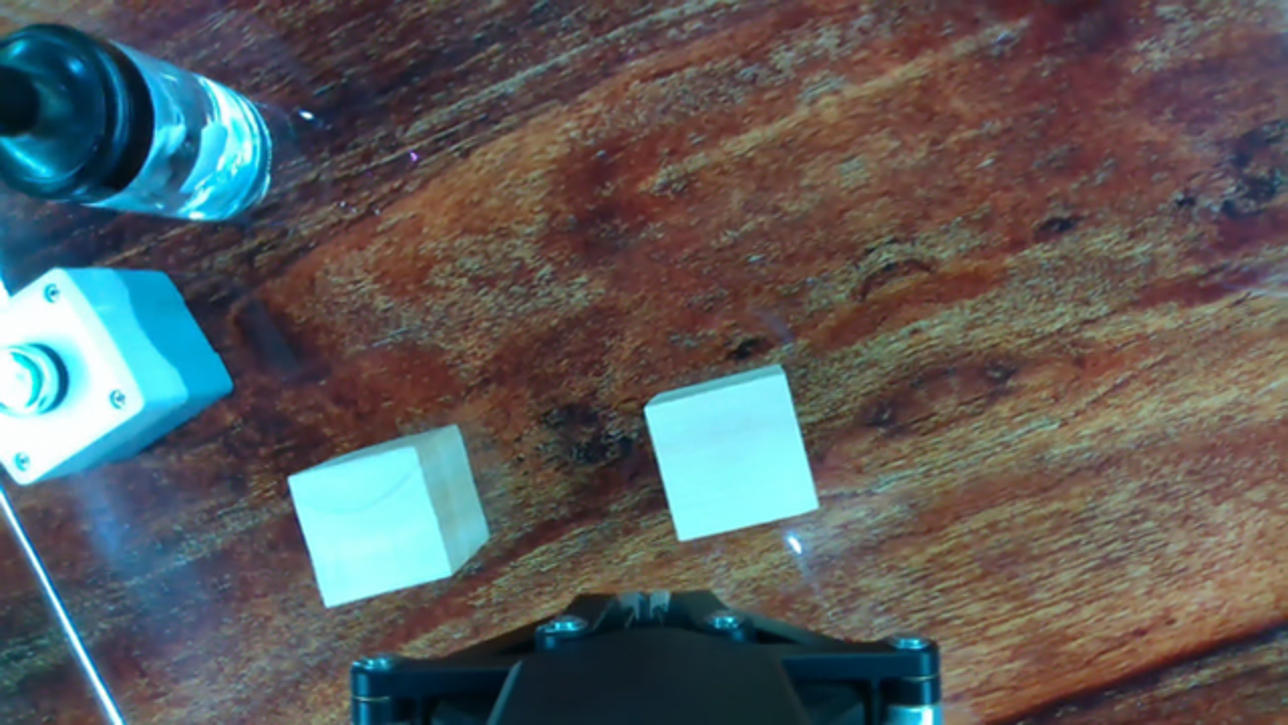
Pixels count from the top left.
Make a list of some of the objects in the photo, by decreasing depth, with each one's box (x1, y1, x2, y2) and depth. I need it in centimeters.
1. white wooden cube: [290, 425, 489, 606], 38.3 cm
2. white wooden cube: [644, 367, 819, 542], 37.0 cm
3. clear bottle black cap: [0, 24, 155, 203], 32.4 cm

